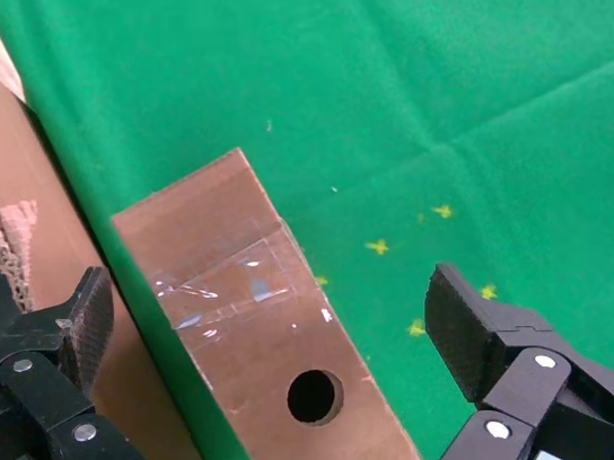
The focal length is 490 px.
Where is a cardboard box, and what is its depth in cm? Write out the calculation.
Position in the image: (207, 237)
Endpoints: (206, 386), (334, 312)
Size in pixels = √((334 − 206)² + (386 − 312)²) = 148 px
Physical size ≈ 5.0 cm
Depth = focal length × physical size / size in pixels = 490 × 5.0 / 148 = 16.6 cm
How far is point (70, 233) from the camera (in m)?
0.328
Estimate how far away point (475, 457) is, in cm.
7.9
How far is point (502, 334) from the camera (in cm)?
11.7
